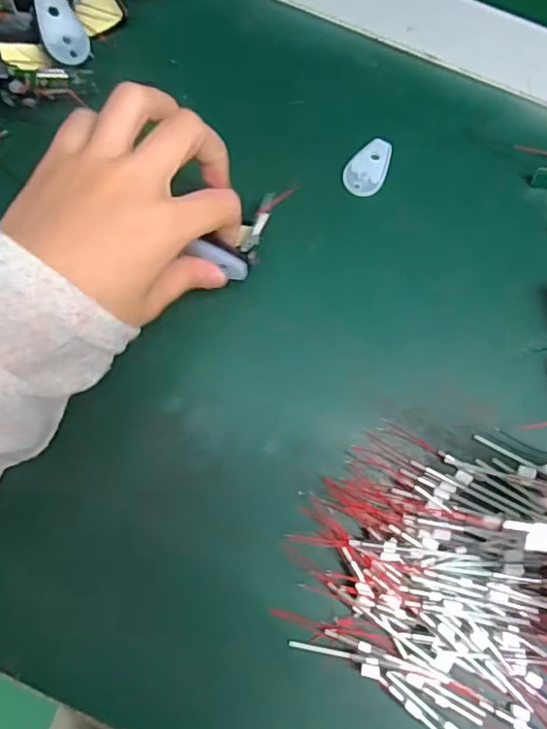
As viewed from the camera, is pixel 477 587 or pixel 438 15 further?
pixel 438 15

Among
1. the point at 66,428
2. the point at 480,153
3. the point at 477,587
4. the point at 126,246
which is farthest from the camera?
the point at 480,153

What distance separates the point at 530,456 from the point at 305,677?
157 mm

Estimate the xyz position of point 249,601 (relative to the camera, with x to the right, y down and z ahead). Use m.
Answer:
(-0.012, 0.119, 0.291)

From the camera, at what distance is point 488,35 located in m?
0.350

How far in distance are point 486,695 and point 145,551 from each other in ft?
0.587

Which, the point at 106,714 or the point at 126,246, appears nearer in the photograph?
the point at 126,246

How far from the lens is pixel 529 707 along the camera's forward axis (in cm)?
26.5

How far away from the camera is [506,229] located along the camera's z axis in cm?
33.1

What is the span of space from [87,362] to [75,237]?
0.174 ft

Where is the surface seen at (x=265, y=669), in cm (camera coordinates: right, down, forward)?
(-0.4, 14.7, 27.9)

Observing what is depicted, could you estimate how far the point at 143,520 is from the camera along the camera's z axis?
30.1 centimetres

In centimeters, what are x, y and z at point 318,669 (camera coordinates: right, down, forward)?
(2.2, 14.6, 27.5)

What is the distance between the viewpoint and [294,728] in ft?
0.889

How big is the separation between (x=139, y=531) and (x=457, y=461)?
167mm

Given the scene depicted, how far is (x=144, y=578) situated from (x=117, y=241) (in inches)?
6.51

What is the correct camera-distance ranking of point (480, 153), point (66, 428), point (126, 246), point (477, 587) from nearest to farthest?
point (126, 246) < point (477, 587) < point (66, 428) < point (480, 153)

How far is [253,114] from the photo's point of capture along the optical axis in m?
0.333

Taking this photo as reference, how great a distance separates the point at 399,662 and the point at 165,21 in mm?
380

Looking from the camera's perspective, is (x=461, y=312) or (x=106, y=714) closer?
(x=106, y=714)

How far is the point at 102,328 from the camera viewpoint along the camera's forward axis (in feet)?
0.796

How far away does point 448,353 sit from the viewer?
31.9 centimetres

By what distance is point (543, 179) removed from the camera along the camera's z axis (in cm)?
33.0
